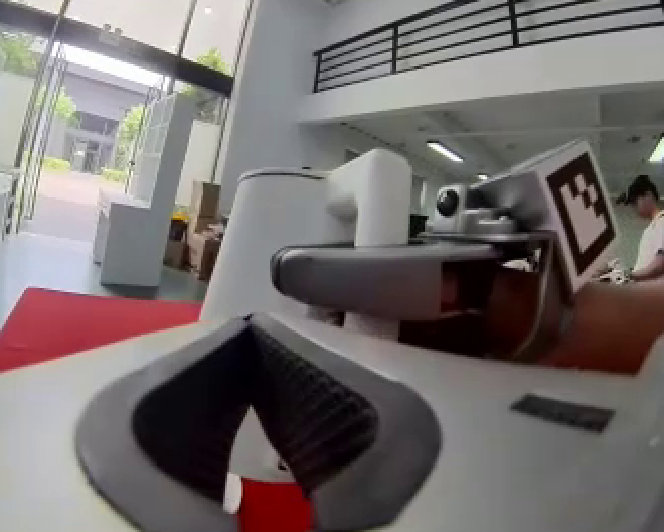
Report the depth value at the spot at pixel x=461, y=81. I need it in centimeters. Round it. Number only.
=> 253
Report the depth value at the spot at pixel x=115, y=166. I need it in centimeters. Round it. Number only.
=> 284
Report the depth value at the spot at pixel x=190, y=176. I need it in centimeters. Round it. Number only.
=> 338
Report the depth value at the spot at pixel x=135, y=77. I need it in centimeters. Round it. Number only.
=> 256
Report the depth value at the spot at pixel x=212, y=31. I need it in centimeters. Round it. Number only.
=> 291
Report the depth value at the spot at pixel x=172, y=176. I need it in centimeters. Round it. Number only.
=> 227
